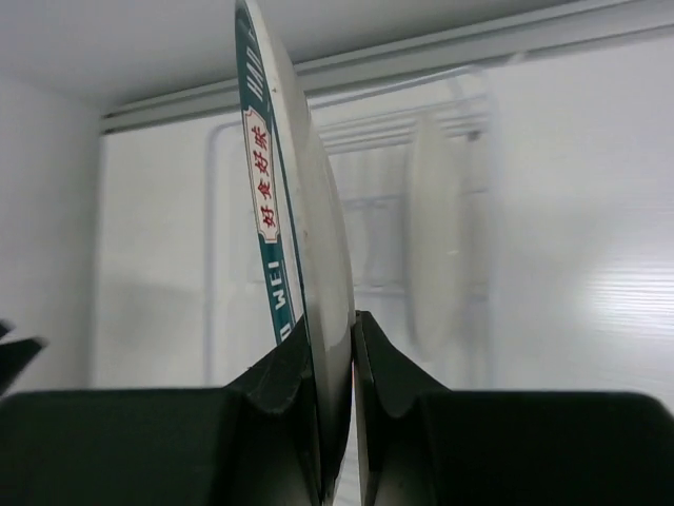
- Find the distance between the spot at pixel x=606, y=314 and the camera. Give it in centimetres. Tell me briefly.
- That's 37.4 centimeters.
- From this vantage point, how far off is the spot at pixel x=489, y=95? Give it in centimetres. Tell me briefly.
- I'd say 42.9 centimeters.
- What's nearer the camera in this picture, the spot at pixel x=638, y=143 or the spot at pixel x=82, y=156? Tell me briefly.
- The spot at pixel x=638, y=143 is closer to the camera.
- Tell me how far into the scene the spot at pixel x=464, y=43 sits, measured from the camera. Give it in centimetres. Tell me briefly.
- 44.5 centimeters from the camera.
